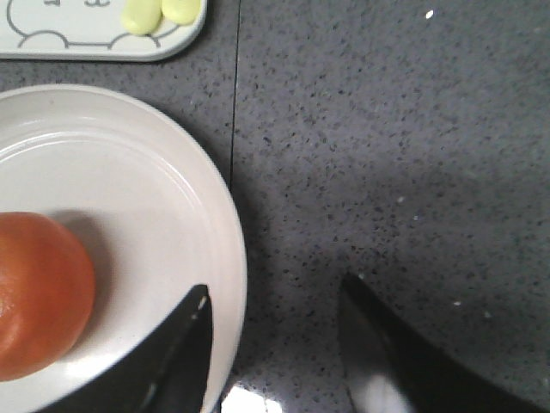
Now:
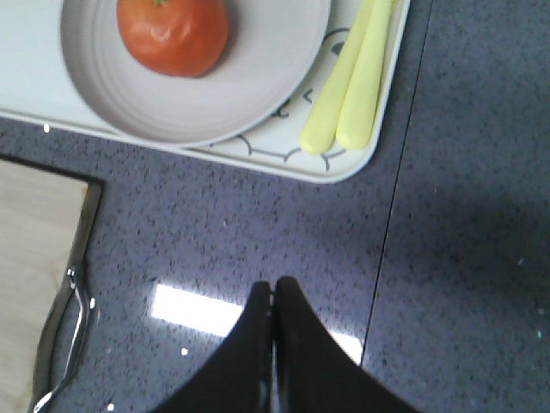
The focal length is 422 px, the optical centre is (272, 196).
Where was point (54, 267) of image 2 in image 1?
out of view
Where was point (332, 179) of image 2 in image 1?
[160, 48]
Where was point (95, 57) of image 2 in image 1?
out of view
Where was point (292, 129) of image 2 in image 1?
[113, 13]
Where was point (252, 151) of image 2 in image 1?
[67, 42]
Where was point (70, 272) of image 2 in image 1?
out of view
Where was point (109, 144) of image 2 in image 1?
out of view
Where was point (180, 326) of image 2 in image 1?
out of view
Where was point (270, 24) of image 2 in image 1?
out of view
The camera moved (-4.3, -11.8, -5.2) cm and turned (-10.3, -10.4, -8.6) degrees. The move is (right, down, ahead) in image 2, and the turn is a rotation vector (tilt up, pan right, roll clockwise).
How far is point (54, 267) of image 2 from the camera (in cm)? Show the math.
Match in image 1: out of view, so can't triangulate
Depth by eye ~ 31.0 cm
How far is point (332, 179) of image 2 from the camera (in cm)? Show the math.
Match in image 1: (160, 48)
Lens distortion: small
With the camera's turn undone = (160, 48) rotated by (10.3, 10.4, 8.6) degrees = (263, -49)
Shift in y = -49 - 179 = -228 px
Pixels from centre = -49 - 196 = -245 px
Depth = (focal length * move down - pixels from centre * move ahead) / shift = (422 * (-11.8) - (-245) * (-5.2)) / (-228) = (-4979.6 - 1274) / (-228) = -6253.6 / (-228) = 27.4 cm
